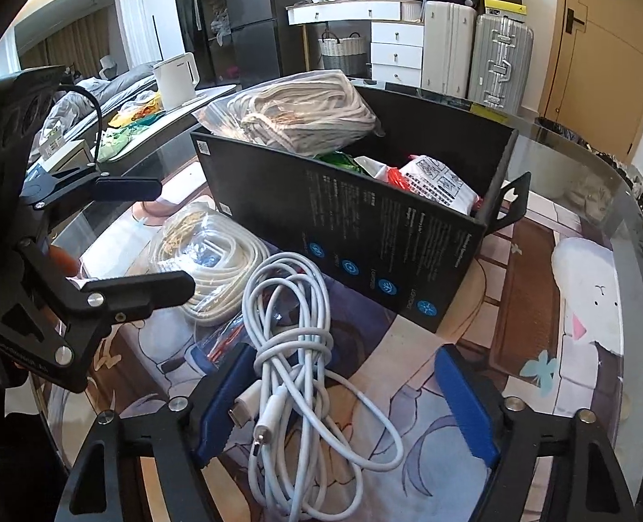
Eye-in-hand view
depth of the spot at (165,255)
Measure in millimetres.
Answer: 154 millimetres
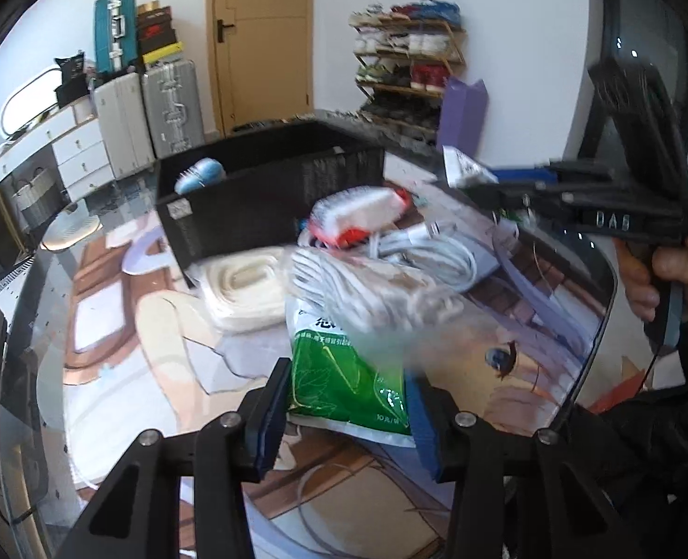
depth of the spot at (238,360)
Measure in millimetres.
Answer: 153 millimetres
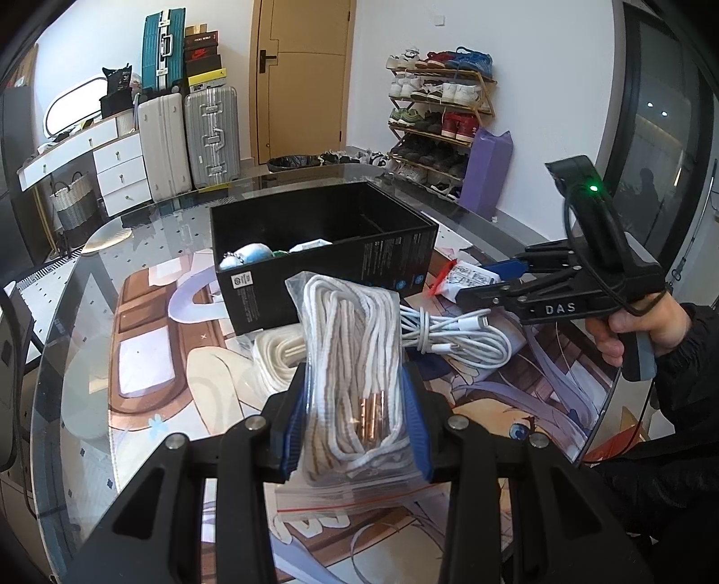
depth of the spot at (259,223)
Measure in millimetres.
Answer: 258 millimetres
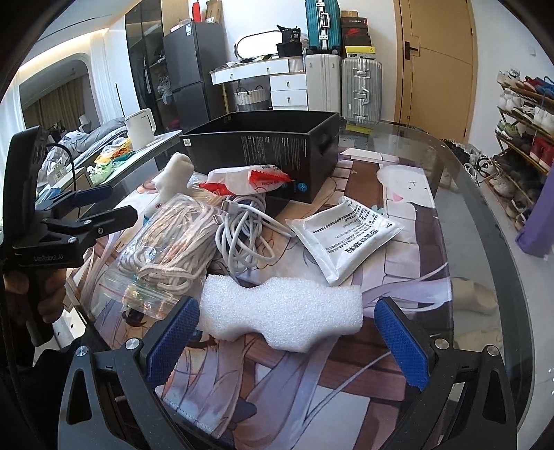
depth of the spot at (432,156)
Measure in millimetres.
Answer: 332 millimetres
